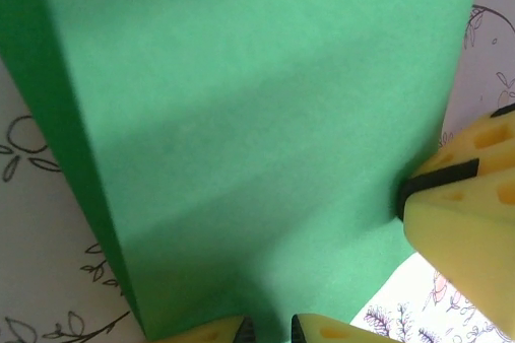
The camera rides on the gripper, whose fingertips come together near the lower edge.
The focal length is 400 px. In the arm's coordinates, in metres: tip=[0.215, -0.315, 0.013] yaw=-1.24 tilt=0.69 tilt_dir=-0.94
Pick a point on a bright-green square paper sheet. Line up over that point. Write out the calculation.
Bright-green square paper sheet: pixel (235, 98)
Spot straight below the gripper: (263, 325)
Offset right in the picture ≈ -0.009 m
Offset up in the picture ≈ 0.055 m
Picture right, in the arm's axes = (cos(yaw), sin(yaw)) = (cos(-1.24), sin(-1.24)) = (0.325, -0.946)
Picture up, in the arm's axes = (-sin(yaw), cos(yaw)) = (0.946, 0.325)
Move = offset right · picture right + offset up · picture up = -0.009 · (0.325, -0.946) + 0.055 · (0.946, 0.325) = (0.049, 0.026) m
Target = tip + move = (0.215, -0.315) + (0.049, 0.026) = (0.264, -0.289) m
Length of the move = √(0.049² + 0.026²) = 0.055 m
Lined up before moving (within 0.02 m)? 0.055 ≥ 0.02, so no
